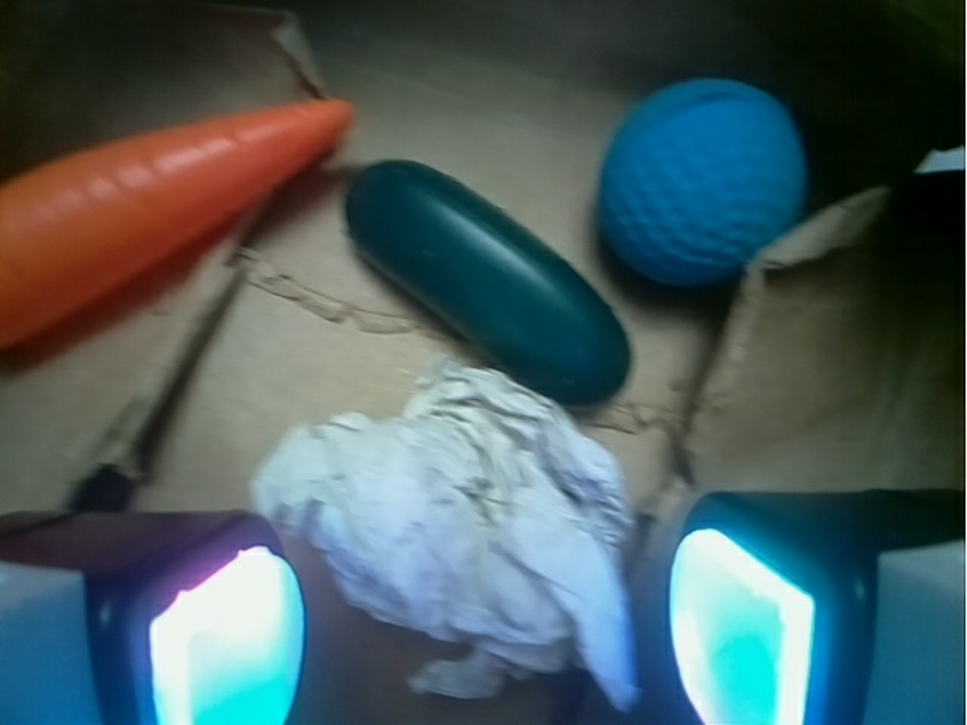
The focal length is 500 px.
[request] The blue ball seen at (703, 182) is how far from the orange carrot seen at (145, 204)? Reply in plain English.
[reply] The estimated distance from the blue ball to the orange carrot is 10.3 centimetres.
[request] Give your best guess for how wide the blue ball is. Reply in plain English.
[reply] The true width of the blue ball is 3.9 centimetres.
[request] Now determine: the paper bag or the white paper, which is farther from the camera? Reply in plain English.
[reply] Between the paper bag and the white paper, the more distant from the lens is the paper bag.
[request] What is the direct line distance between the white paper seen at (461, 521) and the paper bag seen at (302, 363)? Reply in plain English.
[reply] The Euclidean distance from the white paper to the paper bag measures 5.5 centimetres.
